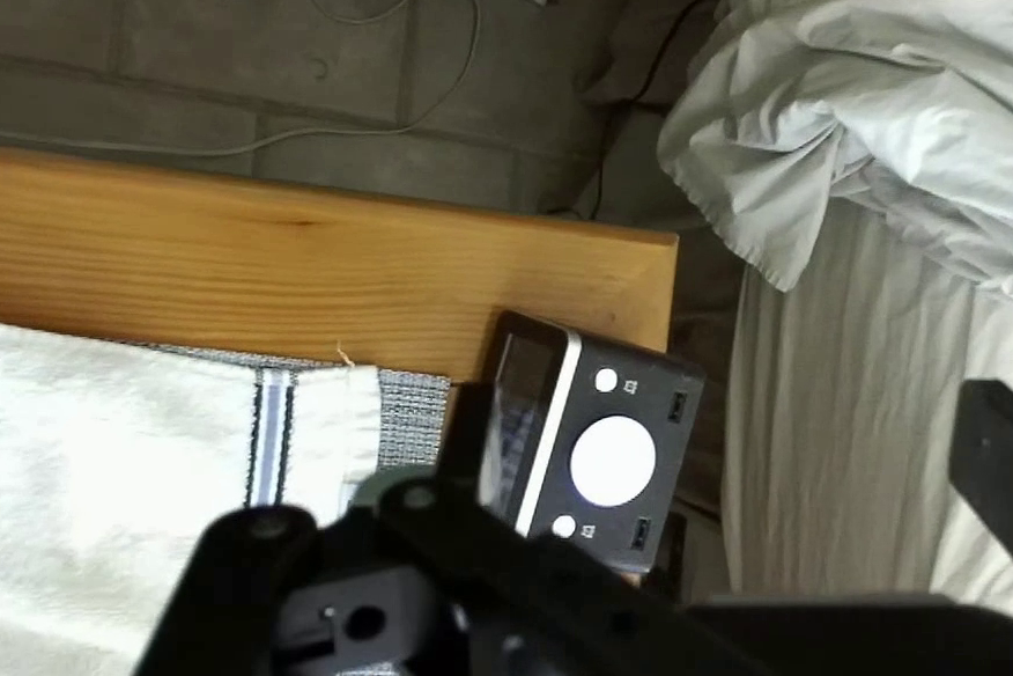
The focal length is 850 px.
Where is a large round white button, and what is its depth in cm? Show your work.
Position in the image: (613, 462)
Edges: (580, 494), (645, 428)
Apparent size = sqrt((645 - 580)^2 + (494 - 428)^2) = 93 px
True size ≈ 3.9 cm
Distance from the camera = focal length * true size / apparent size = 850 * 3.9 / 93 = 35.6 cm
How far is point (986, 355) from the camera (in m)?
0.57
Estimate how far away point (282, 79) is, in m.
0.97
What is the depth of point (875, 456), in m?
0.64
